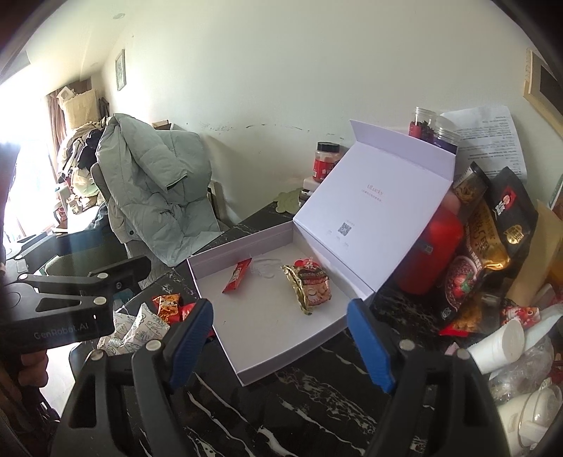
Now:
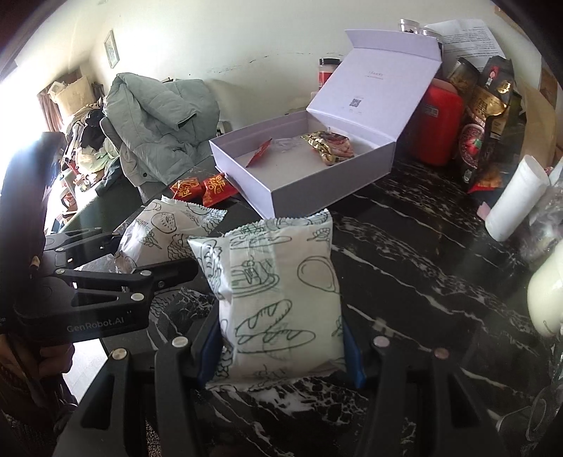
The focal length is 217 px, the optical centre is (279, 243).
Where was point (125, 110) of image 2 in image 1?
[115, 162]
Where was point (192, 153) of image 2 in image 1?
[180, 215]
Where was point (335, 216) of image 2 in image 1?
[297, 374]
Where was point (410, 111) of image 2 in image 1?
[400, 256]
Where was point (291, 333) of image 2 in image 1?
out of view
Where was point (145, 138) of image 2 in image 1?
[132, 198]
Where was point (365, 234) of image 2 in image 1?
[320, 395]
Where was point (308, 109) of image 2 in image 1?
[294, 220]
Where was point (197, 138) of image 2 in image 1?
[187, 199]
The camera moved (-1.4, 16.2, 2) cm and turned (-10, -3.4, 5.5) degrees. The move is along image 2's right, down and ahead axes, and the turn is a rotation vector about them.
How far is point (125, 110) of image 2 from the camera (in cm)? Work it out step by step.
Match in image 1: (115, 162)
Lens distortion: too large to triangulate
Estimated depth ≈ 54.7 cm
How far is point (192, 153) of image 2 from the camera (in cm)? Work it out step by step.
Match in image 1: (180, 215)
Lens distortion: too large to triangulate
Estimated depth ≈ 81.5 cm
